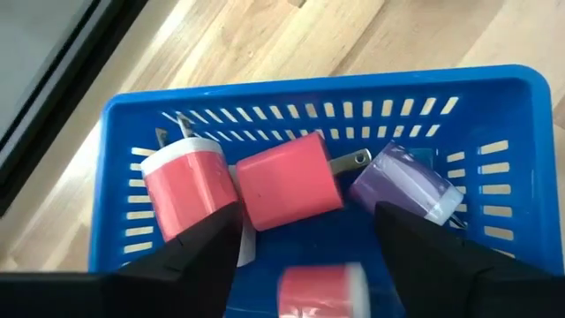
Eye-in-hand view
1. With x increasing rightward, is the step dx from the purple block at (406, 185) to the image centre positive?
no
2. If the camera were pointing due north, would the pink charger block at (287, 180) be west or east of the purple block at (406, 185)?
west
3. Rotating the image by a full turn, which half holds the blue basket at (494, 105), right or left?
right
